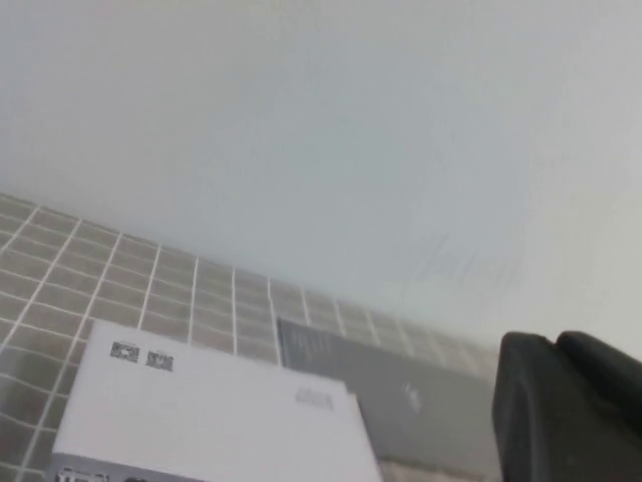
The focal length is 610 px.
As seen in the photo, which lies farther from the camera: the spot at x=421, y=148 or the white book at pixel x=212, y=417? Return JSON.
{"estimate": "spot at x=421, y=148"}
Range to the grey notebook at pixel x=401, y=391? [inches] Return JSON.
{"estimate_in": 26.5}
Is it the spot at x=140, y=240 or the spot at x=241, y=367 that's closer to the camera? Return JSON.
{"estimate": "spot at x=241, y=367"}
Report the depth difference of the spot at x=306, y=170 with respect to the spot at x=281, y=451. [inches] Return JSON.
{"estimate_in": 12.6}
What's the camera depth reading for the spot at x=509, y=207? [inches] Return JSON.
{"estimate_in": 31.2}
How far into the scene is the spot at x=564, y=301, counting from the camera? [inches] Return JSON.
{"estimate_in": 34.5}
